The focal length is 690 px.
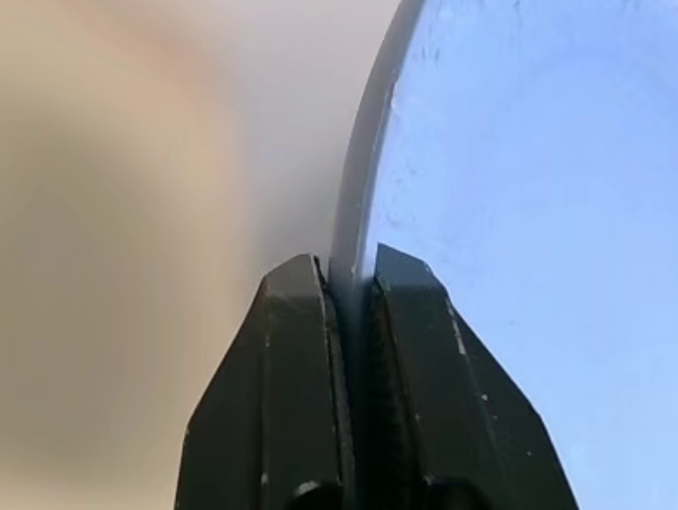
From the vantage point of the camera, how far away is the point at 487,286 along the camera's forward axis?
12.8cm

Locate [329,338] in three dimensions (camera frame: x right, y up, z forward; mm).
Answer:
(-1, -9, 75)

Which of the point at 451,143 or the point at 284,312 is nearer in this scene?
the point at 284,312

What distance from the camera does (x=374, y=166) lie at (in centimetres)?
8.9

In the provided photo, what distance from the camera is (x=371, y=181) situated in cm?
8.8

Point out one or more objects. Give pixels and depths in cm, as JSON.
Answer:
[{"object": "pale blue plate", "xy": [584, 253], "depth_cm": 14.7}]

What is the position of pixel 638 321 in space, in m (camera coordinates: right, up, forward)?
(0.067, -0.015, 0.161)

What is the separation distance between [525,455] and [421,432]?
1.0 centimetres

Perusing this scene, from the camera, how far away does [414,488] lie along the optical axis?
0.064 meters

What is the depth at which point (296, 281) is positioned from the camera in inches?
3.29

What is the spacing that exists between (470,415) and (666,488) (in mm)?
125

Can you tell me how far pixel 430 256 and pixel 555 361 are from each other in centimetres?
4.0

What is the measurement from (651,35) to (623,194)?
40 millimetres

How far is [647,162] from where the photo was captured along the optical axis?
164 mm

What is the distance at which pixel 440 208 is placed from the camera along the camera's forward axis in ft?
0.394

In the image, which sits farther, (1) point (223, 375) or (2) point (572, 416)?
(2) point (572, 416)

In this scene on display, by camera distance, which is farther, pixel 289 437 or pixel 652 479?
pixel 652 479

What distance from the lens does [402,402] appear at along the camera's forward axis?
6.9cm
